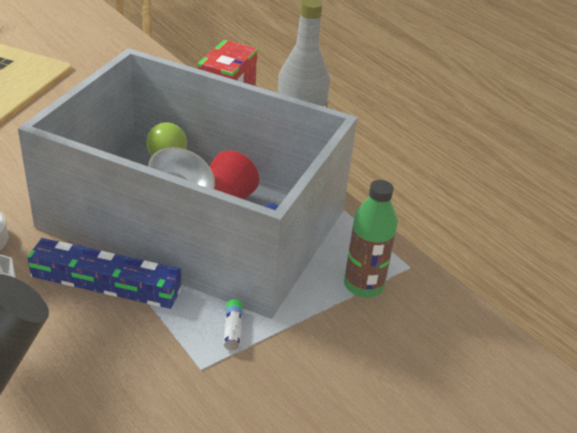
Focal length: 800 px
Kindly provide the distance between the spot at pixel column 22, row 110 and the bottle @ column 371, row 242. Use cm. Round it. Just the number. 71
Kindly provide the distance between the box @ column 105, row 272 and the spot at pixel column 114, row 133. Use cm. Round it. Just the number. 30
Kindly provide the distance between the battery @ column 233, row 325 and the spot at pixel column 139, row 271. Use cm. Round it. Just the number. 15
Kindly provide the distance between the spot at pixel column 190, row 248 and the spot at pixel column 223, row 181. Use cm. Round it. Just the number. 15
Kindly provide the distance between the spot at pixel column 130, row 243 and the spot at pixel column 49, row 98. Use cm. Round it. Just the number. 47
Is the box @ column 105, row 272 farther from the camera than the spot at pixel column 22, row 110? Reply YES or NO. NO
